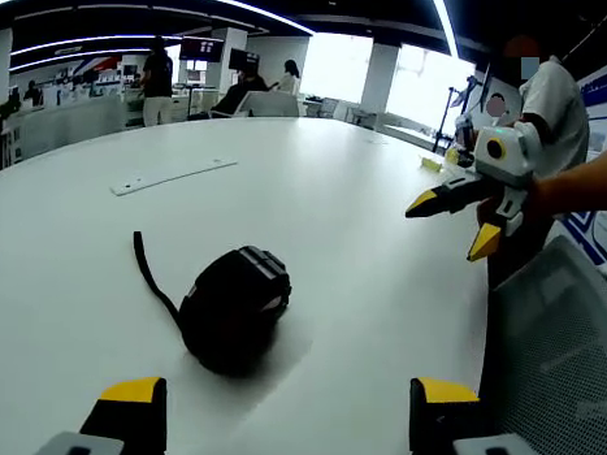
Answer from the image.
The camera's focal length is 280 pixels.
The case near (233, 307) further away than pixel (222, 125)? (Y/N)
N
Pixel (216, 70) further away than pixel (525, 358)? (Y/N)
Y
Pixel (425, 395) further away than pixel (504, 139)? (Y/N)
N
